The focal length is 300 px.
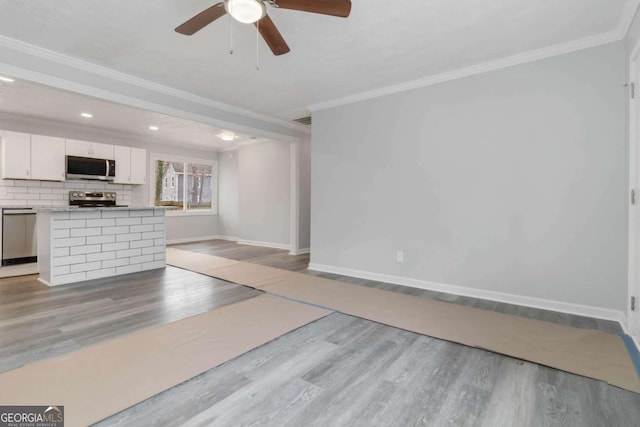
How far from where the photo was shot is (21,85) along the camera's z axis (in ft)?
12.4

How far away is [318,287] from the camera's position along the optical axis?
3684 mm

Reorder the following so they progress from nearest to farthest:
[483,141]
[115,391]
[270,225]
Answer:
[115,391]
[483,141]
[270,225]

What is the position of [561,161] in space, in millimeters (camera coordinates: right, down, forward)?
(2306, -496, 2846)

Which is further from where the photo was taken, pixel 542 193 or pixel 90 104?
pixel 90 104

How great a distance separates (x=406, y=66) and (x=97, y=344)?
12.5 feet

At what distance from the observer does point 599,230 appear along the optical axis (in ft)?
8.86

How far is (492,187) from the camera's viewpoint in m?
3.20

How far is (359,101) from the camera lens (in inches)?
165

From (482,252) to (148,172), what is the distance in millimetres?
6895

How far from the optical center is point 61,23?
98.9 inches

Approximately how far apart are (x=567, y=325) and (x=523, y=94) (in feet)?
7.26

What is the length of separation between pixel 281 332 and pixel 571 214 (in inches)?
113

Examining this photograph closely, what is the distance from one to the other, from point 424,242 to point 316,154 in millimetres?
2119

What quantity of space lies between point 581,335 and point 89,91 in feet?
16.9

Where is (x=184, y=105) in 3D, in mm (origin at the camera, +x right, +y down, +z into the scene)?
(-1850, -1475, 4070)

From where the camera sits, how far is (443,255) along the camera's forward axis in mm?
3527

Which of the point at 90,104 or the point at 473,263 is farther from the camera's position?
the point at 90,104

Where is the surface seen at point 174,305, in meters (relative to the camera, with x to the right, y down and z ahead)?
(-1.48, 0.93, 3.02)

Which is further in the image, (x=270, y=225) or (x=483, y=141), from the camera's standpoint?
(x=270, y=225)

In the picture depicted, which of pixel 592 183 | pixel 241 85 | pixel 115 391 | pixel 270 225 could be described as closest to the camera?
pixel 115 391

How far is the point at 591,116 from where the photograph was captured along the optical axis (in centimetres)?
272

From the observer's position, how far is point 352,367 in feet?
6.29
